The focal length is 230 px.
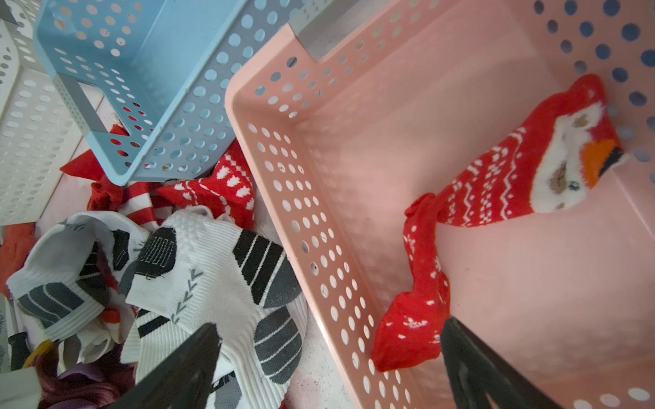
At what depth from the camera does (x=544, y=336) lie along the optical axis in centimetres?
17.3

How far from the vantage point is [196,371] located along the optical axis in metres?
0.08

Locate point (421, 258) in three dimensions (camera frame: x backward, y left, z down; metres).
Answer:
(-0.143, -0.057, 0.030)

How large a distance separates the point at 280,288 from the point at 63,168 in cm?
31.6

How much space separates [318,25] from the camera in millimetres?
142

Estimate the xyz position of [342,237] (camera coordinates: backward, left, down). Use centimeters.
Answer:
(-21.2, -1.3, 2.7)

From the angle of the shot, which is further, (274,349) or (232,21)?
(274,349)

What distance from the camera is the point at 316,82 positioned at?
0.609 feet

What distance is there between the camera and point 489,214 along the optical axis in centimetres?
16.1

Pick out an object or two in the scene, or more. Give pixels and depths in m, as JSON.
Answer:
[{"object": "red penguin-face sock", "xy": [503, 192], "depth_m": 0.154}]

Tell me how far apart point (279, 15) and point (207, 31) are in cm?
13.9

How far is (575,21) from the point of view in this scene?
0.13 m

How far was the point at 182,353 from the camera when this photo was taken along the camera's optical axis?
0.08 m

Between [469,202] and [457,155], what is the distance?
43 millimetres

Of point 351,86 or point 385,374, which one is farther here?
point 351,86

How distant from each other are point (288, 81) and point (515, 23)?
6.72 inches

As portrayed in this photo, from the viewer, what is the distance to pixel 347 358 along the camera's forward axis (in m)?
0.15

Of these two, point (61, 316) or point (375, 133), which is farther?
point (61, 316)
